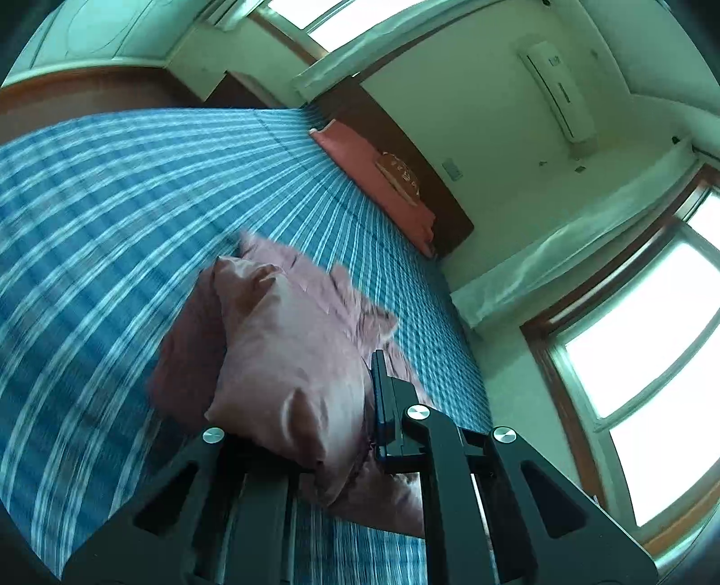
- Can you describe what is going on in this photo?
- A black gripper is at a bundle of shiny pink padded fabric lying on a bed with a checked cover. The bed has a wooden headboard with reddish bedding near it. The view is tilted, and bright windows and a wall-mounted air conditioner can be seen in the room.
- which one is more distant the wooden headboard at (446, 212) or the point at (374, 176)
Tell me briefly.
- My answer is the wooden headboard.
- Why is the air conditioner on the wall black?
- It isn't black; the air conditioner is white.
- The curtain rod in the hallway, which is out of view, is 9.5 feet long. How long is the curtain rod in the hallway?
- 9.5 feet
- Tell me the distance from the camera to the surface at (470, 186). Round it. Tell me briefly.
- It's roughly 1.9 m from the lens.
